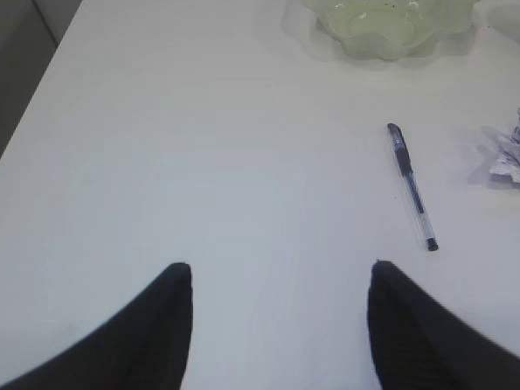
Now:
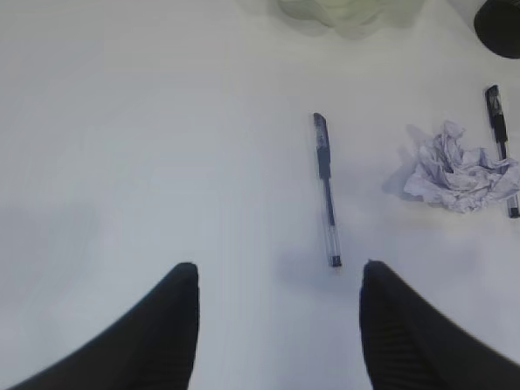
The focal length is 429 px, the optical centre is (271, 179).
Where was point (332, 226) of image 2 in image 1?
[422, 213]
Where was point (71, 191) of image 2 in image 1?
[180, 199]
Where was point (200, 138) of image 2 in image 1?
[286, 152]
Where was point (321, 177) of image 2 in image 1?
[403, 174]
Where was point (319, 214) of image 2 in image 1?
[406, 205]
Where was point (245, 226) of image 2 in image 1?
[334, 218]
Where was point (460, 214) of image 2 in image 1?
out of view
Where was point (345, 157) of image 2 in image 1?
[424, 157]
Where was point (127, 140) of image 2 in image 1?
[224, 158]
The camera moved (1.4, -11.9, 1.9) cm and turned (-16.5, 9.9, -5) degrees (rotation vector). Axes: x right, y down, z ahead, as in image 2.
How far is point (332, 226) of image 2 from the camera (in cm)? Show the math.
Match in image 1: (422, 213)
Lens distortion: small
Without the rotation = (422, 213) rotated by (16.5, -9.9, 5) degrees = (346, 99)
Disparity in y = 99 - 226 = -127 px
Pixels from centre = 99 - 179 = -80 px
Depth = (focal length * move down - pixels from centre * move ahead) / disparity = (429 * (-11.9) - (-80) * 1.9) / (-127) = (-5105.1 - (-152)) / (-127) = -4953.1 / (-127) = 39.0 cm
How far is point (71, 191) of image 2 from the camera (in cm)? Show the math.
Match in image 1: (180, 199)
Lens distortion: small
Without the rotation = (180, 199) rotated by (16.5, -9.9, 5) degrees = (98, 58)
Disparity in y = 58 - 191 = -133 px
Pixels from centre = 58 - 179 = -121 px
Depth = (focal length * move down - pixels from centre * move ahead) / disparity = (429 * (-11.9) - (-121) * 1.9) / (-133) = (-5105.1 - (-229.9)) / (-133) = -4875.2 / (-133) = 36.7 cm
